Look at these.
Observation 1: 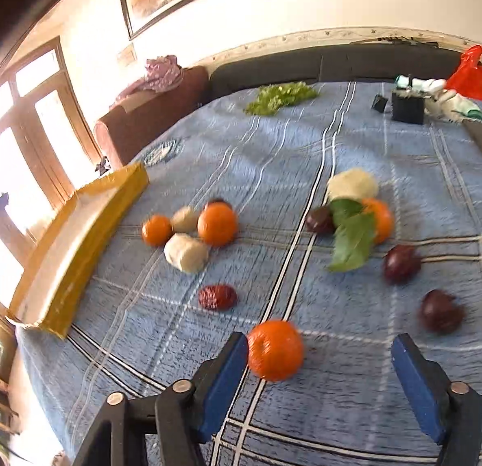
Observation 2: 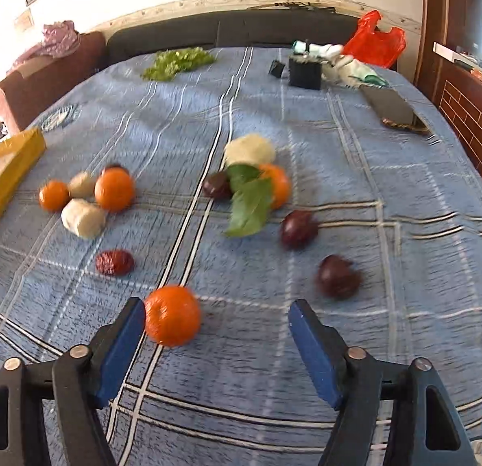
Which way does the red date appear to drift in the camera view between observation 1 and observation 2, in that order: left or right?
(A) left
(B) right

A

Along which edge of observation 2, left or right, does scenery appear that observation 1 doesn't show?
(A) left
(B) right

B

